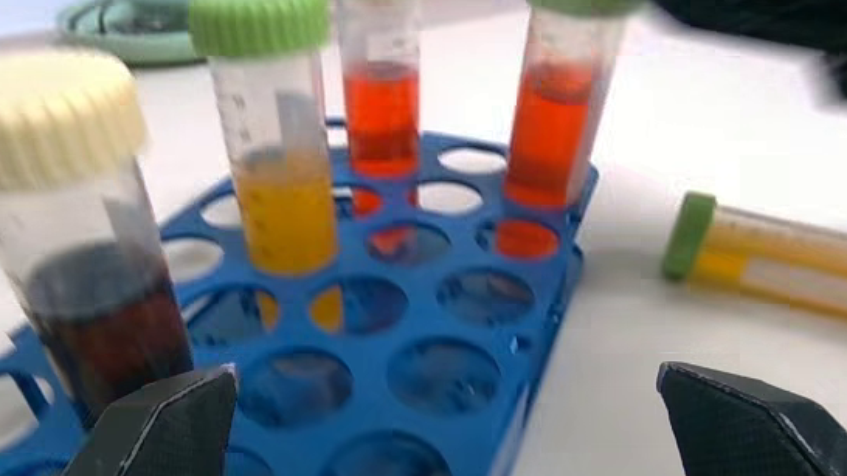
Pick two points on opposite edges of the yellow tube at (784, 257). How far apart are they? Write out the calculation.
Real span ≈ 3.2 cm
Opposite edges: (774, 302), (792, 222)
Apparent span = √((792 − 774)² + (302 − 222)²) = 82 px
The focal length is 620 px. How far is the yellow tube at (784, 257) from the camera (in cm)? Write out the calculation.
Depth = focal length × real span ÷ apparent span = 620 × 3.2 ÷ 82 = 24.2 cm
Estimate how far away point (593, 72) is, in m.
0.18
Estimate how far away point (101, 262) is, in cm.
10.7
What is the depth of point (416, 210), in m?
0.21
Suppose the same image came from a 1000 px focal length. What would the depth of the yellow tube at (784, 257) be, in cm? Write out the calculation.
Depth = focal length × real span ÷ apparent span = 1000 × 3.2 ÷ 82 = 39.0 cm
